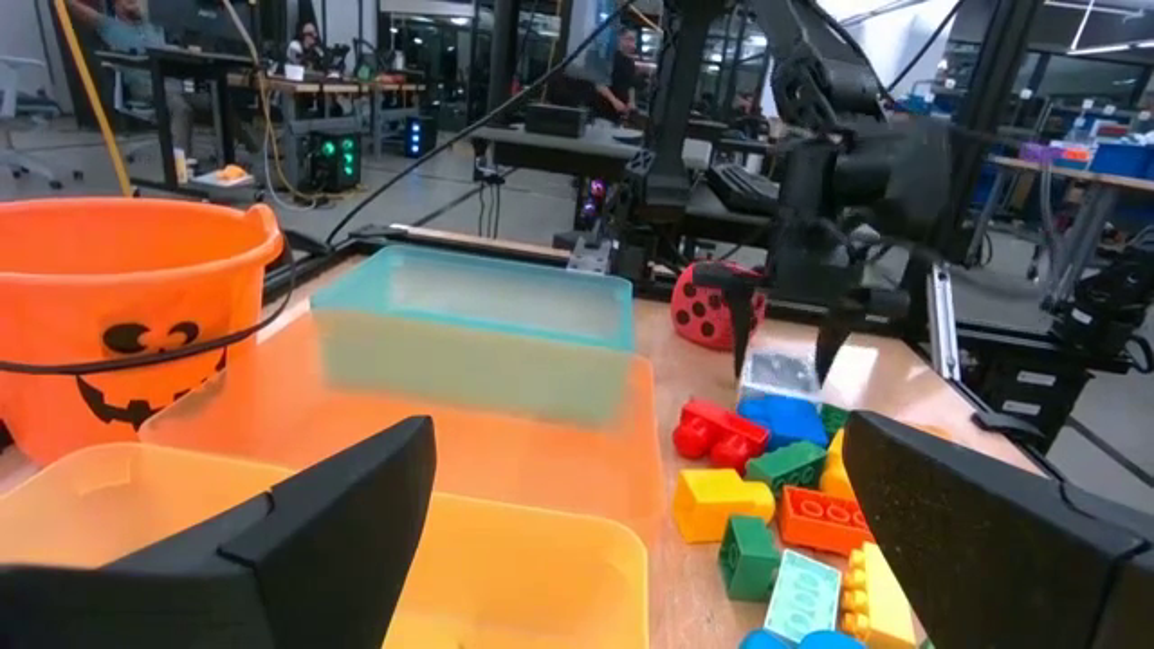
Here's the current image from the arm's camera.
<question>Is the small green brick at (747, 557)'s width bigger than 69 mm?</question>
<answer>No.</answer>
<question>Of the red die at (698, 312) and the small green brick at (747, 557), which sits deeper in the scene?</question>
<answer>The red die.</answer>
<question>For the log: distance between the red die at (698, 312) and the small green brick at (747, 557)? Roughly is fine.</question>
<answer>Approximately 0.36 m.</answer>
